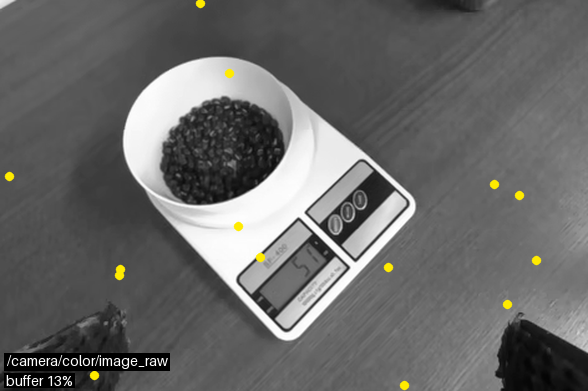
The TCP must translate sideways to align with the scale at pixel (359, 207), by 0.032m to the right.
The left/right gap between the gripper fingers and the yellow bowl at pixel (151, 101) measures 0.124m to the left.
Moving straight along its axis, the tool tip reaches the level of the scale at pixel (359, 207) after 0.217m.
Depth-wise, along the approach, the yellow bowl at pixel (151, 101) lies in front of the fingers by 0.227m.
